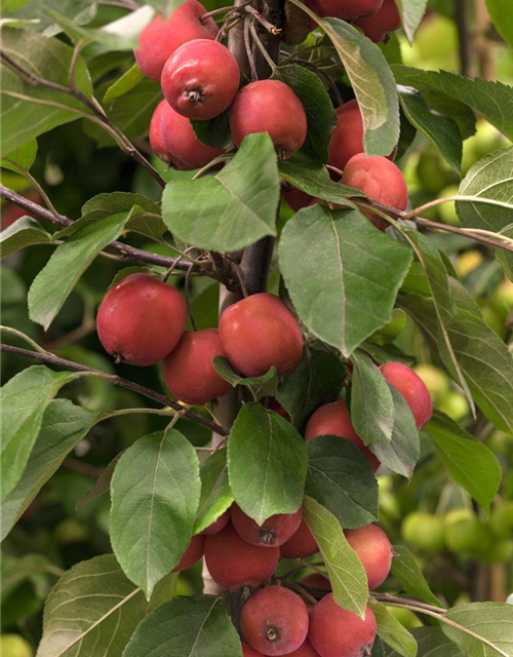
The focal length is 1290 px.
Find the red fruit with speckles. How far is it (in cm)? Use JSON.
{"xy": [141, 319], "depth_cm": 57.7}
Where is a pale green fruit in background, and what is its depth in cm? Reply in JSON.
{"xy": [424, 531], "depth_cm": 112.5}
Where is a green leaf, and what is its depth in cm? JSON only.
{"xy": [153, 505], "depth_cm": 56.0}
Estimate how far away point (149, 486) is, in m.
0.569
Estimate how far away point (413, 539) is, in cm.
113.2
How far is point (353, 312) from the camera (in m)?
0.506
